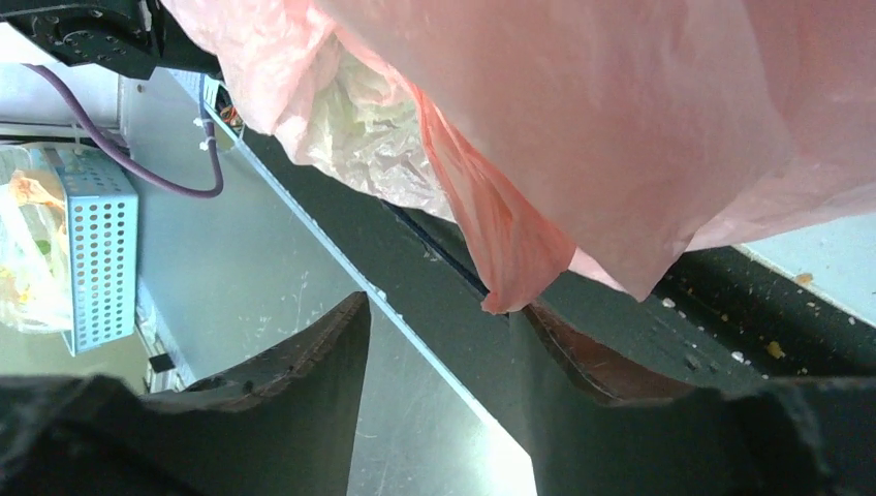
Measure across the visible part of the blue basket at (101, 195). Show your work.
Real size ≈ 29.8 cm
Edge pixels: (84, 151), (111, 341)
Size in pixels = √((111 - 84)² + (341 - 151)²) = 192 px
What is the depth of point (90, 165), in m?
0.615
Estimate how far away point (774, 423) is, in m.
0.037
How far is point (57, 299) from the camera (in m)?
0.608
